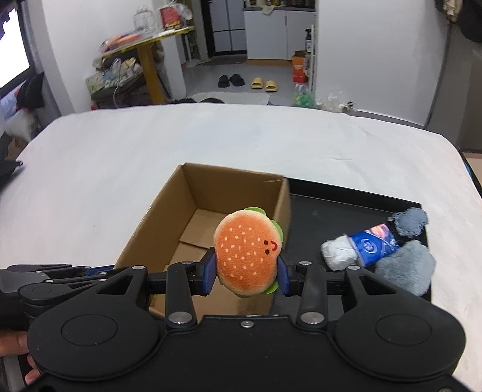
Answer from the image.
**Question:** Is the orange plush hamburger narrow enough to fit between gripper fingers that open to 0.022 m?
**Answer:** No

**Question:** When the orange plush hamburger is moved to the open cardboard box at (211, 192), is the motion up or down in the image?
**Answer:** up

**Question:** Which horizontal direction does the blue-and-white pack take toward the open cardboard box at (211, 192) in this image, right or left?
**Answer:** left

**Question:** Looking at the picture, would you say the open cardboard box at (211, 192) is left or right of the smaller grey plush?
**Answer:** left

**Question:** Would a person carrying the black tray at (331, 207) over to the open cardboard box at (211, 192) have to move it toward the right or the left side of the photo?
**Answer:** left

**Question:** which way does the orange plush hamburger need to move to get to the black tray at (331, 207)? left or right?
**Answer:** right

